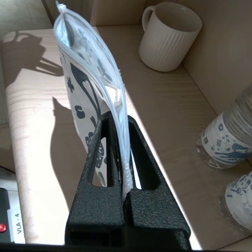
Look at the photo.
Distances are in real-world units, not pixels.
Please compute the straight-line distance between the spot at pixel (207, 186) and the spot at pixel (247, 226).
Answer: About 6.8cm.
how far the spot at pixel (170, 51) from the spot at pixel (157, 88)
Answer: About 7.0cm.
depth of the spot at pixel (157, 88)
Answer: About 43.8cm.
